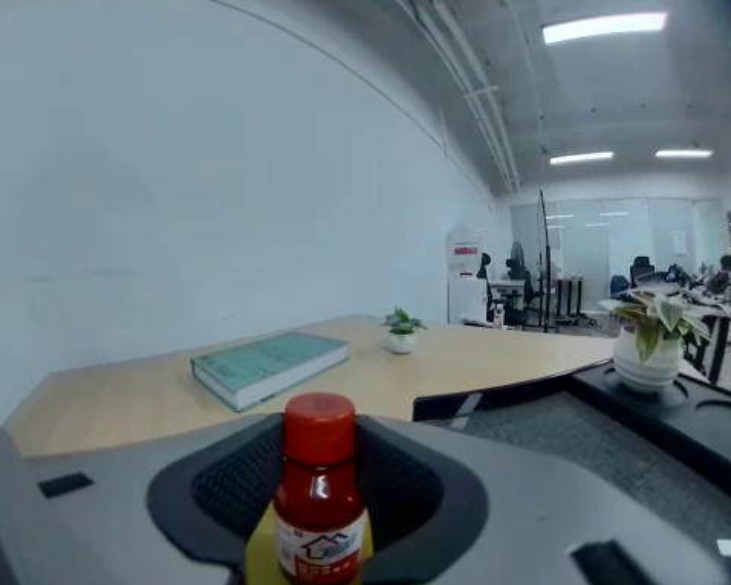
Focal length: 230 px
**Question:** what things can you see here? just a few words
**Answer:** bottle, book, two potted plants, tray, water dispenser, office chairs

**Question:** whether pixel (370, 237) is farther from the viewer than the small red-capped bottle at (321, 501)
**Answer:** yep

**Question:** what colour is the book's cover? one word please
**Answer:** green

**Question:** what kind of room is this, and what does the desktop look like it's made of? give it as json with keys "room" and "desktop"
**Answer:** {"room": "office", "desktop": "light wood"}

**Question:** Between pixel (370, 237) and the small red-capped bottle at (321, 501), what's the distance? [centimeters]
**Answer:** 116.3 cm

